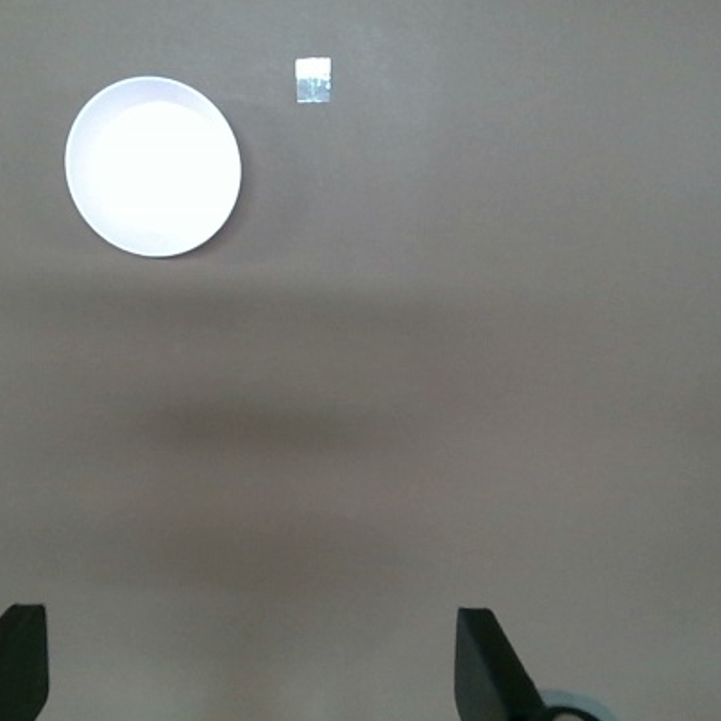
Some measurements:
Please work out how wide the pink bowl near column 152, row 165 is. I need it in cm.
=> It's about 12.6 centimeters across.
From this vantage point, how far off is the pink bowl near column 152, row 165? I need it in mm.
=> Approximately 514 millimeters.
